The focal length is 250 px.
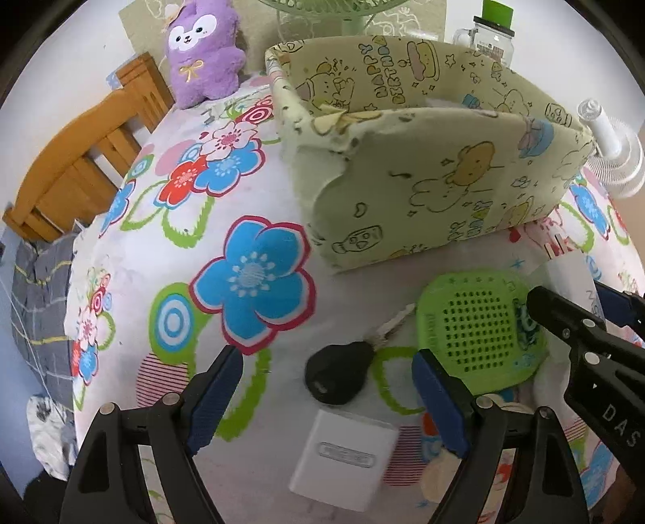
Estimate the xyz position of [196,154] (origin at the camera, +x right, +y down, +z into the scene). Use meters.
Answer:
(-0.142, -0.141, 0.221)

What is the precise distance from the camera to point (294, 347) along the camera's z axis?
5.24 inches

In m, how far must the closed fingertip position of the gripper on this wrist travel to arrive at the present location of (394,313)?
0.043

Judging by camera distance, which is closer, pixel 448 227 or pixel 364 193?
pixel 364 193

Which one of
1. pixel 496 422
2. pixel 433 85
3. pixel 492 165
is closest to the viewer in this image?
pixel 496 422

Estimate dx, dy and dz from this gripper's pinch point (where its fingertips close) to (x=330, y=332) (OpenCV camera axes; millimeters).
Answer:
(3, -7, 4)

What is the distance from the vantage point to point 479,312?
0.397 ft

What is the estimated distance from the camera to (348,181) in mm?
72

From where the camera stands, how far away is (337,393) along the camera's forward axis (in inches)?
4.55

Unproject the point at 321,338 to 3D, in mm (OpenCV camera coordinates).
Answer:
(-2, 31, 134)

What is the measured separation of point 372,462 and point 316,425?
3.1cm

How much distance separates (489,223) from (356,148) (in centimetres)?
11.4

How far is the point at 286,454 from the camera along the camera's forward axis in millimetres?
110

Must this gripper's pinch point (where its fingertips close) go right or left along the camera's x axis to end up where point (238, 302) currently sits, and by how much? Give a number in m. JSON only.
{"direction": "left", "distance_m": 0.054}

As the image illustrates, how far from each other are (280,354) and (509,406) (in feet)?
0.443

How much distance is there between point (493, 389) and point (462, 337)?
37 mm

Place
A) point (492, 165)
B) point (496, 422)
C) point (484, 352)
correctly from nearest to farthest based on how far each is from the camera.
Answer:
point (496, 422) < point (492, 165) < point (484, 352)

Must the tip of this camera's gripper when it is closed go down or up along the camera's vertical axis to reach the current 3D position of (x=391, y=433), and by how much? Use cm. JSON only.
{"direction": "down", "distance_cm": 3.1}

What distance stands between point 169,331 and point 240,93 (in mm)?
356

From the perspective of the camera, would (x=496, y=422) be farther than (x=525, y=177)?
No

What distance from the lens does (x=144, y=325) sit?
14.7cm

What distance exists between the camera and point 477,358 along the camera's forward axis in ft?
0.366

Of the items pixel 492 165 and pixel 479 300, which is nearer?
pixel 492 165

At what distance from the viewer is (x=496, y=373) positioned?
107 millimetres

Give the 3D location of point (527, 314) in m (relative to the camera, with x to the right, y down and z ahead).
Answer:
(0.127, 0.020, 0.116)

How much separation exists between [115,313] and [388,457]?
0.224 m

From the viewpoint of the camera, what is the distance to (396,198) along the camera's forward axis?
3.40 inches
